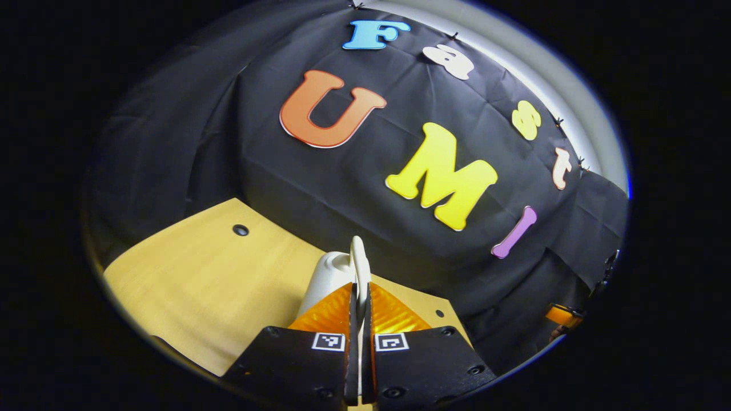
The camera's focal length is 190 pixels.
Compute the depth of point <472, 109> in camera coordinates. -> around 46.9 cm
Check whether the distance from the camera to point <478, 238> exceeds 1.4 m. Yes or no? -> no
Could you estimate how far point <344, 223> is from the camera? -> around 57.7 cm
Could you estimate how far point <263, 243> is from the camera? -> around 46.7 cm
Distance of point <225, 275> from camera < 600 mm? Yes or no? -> yes
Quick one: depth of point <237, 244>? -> around 39.6 cm
